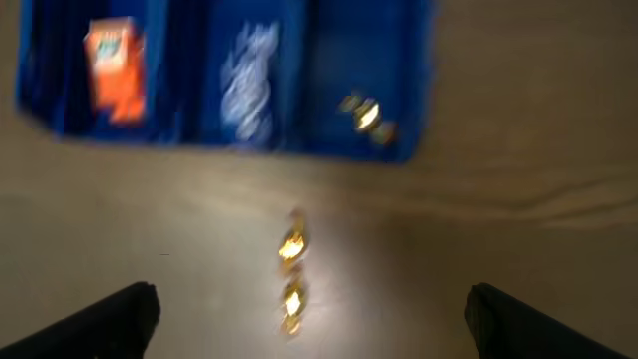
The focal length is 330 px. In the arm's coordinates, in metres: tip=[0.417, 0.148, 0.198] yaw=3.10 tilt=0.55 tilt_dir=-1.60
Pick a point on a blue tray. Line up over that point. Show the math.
Blue tray: pixel (353, 41)
Where the gripper would land: (320, 226)
Gap right in the image ≈ 0.029 m
Gap up in the image ≈ 0.180 m
Image right, in the arm's axes = (cos(yaw), sin(yaw)) = (cos(3.10), sin(3.10)) = (-0.999, 0.042)
Image up, in the arm's axes = (-sin(yaw), cos(yaw)) = (-0.042, -0.999)
Move = gap right · image right + gap up · image up = 0.029 · (-0.999, 0.042) + 0.180 · (-0.042, -0.999) = (-0.037, -0.179) m
New position = tip + move = (0.417, 0.148) + (-0.037, -0.179) = (0.380, -0.031) m
Distance to move = √((-0.037)² + (-0.179)²) = 0.183 m
Lined up before moving (within 0.02 m)? 0.183 ≥ 0.02, so no
